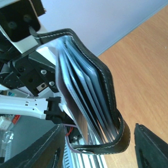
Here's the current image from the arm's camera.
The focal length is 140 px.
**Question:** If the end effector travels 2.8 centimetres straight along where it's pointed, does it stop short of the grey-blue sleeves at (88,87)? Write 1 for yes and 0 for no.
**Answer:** 0

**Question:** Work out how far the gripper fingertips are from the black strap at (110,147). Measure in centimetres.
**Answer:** 2.2 centimetres

